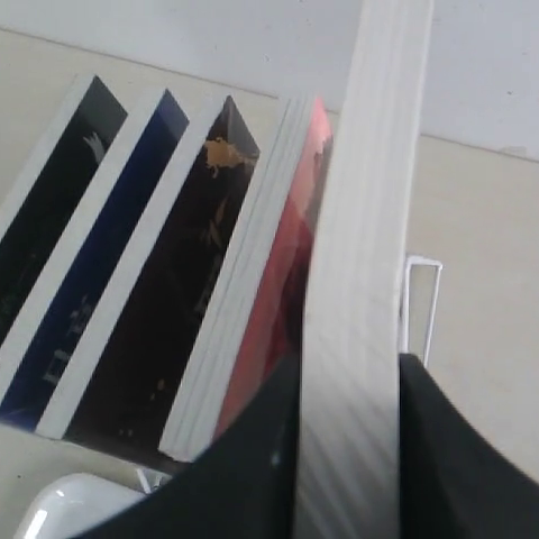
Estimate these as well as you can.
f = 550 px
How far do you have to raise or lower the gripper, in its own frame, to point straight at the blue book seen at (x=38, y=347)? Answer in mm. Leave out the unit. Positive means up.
-25
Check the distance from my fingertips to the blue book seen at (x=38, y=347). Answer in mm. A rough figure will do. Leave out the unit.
122
